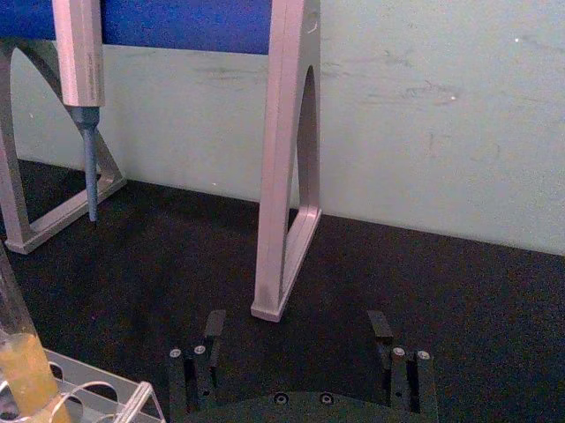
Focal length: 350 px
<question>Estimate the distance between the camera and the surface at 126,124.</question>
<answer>46.0 centimetres</answer>
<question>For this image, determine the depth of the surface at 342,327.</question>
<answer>29.5 centimetres</answer>
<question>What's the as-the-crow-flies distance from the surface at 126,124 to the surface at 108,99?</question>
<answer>3.8 centimetres</answer>
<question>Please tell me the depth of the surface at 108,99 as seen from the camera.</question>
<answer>44.7 centimetres</answer>
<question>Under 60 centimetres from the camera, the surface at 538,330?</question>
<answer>yes</answer>
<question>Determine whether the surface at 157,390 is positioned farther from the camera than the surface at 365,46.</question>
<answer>no</answer>
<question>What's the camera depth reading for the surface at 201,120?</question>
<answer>42.5 centimetres</answer>
